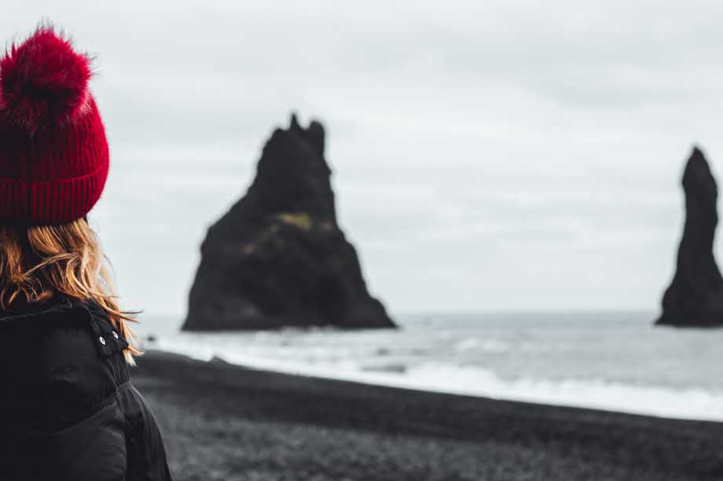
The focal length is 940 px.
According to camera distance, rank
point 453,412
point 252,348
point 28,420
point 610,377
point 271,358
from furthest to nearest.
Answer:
point 252,348
point 271,358
point 610,377
point 453,412
point 28,420

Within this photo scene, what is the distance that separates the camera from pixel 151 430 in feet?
7.74

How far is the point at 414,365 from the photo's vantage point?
41.3 m

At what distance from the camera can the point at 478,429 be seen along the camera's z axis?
19.2 metres

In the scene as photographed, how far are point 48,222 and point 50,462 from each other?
61cm

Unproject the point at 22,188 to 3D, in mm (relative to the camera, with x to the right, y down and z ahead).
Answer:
(-832, -126, 2272)

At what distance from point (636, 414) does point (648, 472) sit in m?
9.36

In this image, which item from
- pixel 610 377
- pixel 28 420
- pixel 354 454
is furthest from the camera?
pixel 610 377

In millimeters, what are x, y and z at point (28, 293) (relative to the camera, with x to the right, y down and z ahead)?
(-779, 125, 2158)

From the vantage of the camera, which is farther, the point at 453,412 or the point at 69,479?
the point at 453,412

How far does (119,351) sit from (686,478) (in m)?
13.8

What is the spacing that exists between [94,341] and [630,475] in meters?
13.6

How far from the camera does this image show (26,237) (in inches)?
90.7

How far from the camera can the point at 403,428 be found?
1881cm

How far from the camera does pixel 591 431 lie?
1965cm

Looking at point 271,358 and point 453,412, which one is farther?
point 271,358

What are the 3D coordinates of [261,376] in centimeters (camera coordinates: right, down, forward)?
(-359, 488, 3323)

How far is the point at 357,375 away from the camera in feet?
118

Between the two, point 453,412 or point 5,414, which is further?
point 453,412

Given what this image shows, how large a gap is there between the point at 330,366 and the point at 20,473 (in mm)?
39694

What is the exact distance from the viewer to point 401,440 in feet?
55.6

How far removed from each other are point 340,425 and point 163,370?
16.3 metres

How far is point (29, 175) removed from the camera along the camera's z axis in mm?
2270
